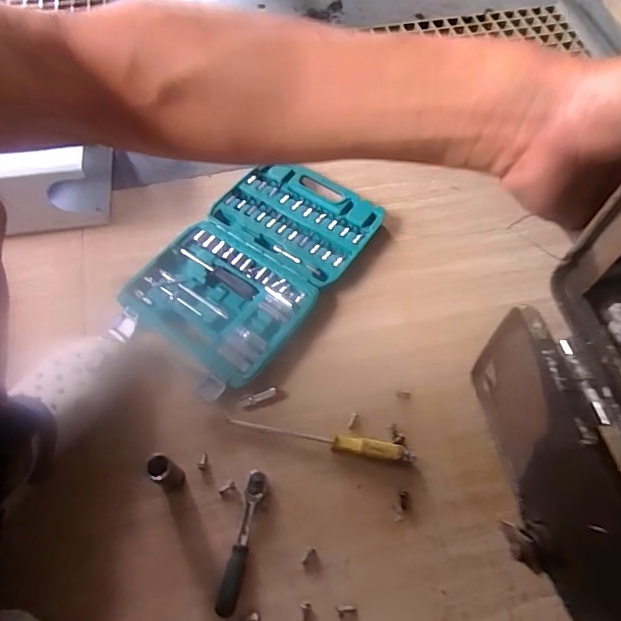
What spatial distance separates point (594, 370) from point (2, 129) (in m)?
0.33

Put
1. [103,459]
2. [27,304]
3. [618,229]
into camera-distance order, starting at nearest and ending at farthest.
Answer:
1. [618,229]
2. [103,459]
3. [27,304]

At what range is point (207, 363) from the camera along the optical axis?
61.8cm

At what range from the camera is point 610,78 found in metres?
0.17

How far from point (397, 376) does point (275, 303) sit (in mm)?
200

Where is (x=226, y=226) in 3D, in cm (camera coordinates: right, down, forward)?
(-13.3, -13.4, 73.0)

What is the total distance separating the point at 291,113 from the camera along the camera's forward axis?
0.22m

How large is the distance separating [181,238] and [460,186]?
493 mm

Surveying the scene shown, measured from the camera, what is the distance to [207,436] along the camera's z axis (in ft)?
1.92

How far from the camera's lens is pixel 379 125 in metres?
0.21

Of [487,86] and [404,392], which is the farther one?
[404,392]

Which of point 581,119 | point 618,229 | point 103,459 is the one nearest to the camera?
point 581,119

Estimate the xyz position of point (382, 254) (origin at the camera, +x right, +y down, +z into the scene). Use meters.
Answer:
(0.117, -0.090, 0.747)

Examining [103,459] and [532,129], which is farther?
[103,459]

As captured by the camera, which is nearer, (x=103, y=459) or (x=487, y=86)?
(x=487, y=86)

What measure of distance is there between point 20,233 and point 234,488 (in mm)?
537

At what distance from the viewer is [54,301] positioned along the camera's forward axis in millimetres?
685

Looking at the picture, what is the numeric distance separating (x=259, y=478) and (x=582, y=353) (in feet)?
1.38

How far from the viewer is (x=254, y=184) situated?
775 mm

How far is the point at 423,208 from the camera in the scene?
800mm

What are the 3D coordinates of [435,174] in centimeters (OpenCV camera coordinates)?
(22.6, -24.5, 83.6)

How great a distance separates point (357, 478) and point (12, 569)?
0.40 m

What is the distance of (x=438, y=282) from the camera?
28.40 inches
